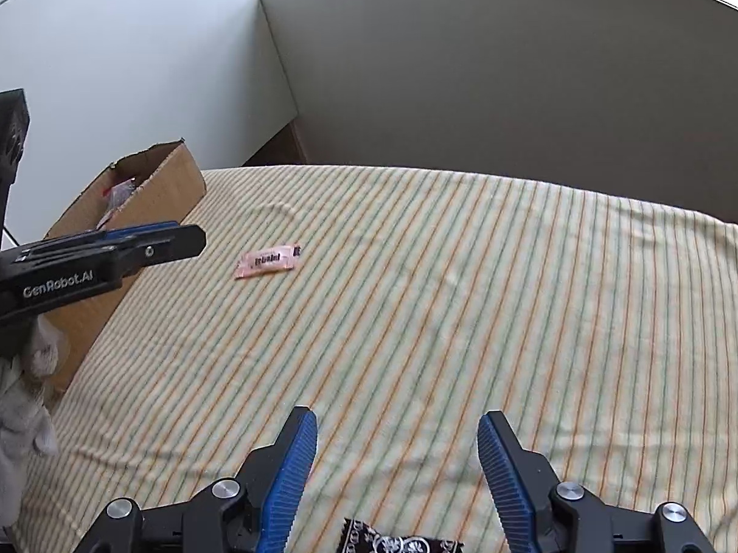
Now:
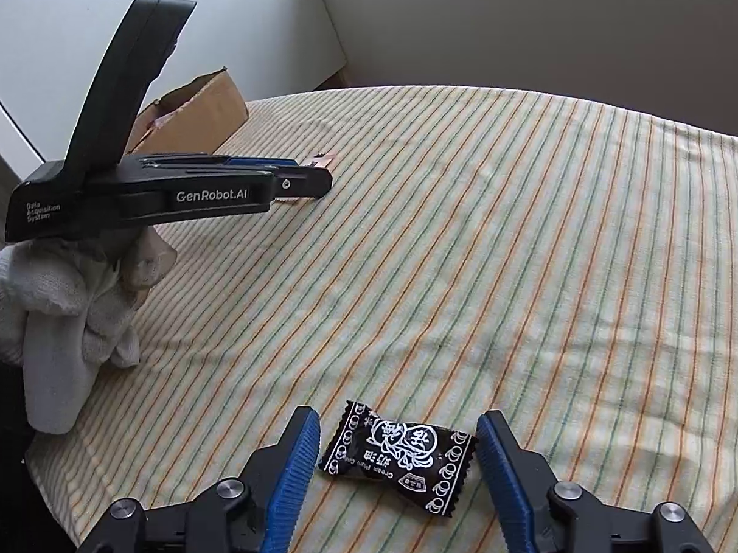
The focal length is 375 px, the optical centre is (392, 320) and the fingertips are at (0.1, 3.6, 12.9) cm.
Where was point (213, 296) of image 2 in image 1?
[196, 406]
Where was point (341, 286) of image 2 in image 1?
[323, 404]
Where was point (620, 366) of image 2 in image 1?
[578, 469]
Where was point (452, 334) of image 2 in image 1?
[431, 453]
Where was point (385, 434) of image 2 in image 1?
[386, 548]
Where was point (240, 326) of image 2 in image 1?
[229, 442]
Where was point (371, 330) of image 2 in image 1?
[358, 450]
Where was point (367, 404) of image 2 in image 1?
[363, 521]
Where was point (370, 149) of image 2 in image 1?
[336, 246]
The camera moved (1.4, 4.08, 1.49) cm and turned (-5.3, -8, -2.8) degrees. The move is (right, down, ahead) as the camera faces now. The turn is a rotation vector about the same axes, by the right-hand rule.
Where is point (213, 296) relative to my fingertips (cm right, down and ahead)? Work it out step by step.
In image 1: (196, 406)
Lens distortion: too large to triangulate
Depth by eye ≈ 19.7 cm
Right of the camera ≈ -10.2 cm
Down from the camera ≈ -1.4 cm
Offset = (right, down, depth) - fingertips = (-10.2, -1.4, 19.7) - (0.1, 3.6, 12.9) = (-10.3, -5.0, 6.8) cm
Between the fingers? no
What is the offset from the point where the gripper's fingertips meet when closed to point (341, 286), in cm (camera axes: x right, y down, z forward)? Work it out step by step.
In image 1: (323, 404)
Lens distortion: small
Without the rotation = (323, 404) rotated by (5.3, 8, 2.8) degrees = (374, 365)
Parallax in y = 365 - 286 = 79 px
Pixels from centre = 365 - 320 = 45 px
Depth = (focal length × move down - pixels from centre × move ahead) / parallax = (375 × 4.08 - 45 × 1.49) / 79 = (1530 - 67.05) / 79 = 1462.95 / 79 = 18.5 cm
Right of the camera = (x - centre x) × depth / focal length = (341 - 392) × 18.5 / 375 = -2.5 cm
Down from the camera = (y - centre y) × depth / focal length = (286 - 320) × 18.5 / 375 = -1.7 cm
Offset = (right, down, depth) - fingertips = (-2.5, -1.7, 18.5) - (0.1, 3.6, 12.9) = (-2.6, -5.3, 5.6) cm
Between the fingers? no
